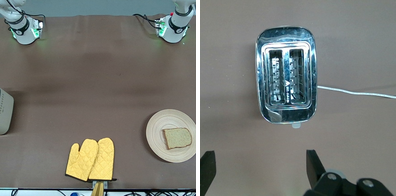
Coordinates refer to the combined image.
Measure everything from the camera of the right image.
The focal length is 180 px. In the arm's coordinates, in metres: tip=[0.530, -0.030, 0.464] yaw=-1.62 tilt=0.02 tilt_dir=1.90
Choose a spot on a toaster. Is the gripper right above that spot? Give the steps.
Toaster: at (286, 86)
Spot straight below the gripper: (269, 100)
Gap right in the picture ≈ 0.044 m
Gap up in the picture ≈ 0.035 m
Picture right, in the arm's axes = (cos(yaw), sin(yaw)) = (cos(-1.62), sin(-1.62)) = (-0.049, -0.999)
Picture up, in the arm's axes = (-sin(yaw), cos(yaw)) = (0.999, -0.049)
Move = gap right × picture right + gap up × picture up = 0.044 × (-0.049, -0.999) + 0.035 × (0.999, -0.049) = (0.033, -0.046) m
Target = tip + move = (0.530, -0.030) + (0.033, -0.046) = (0.563, -0.076) m
Length of the move = √(0.033² + (-0.046)²) = 0.057 m
Lined up (within 0.02 m)? 0.057 ≥ 0.02, so no
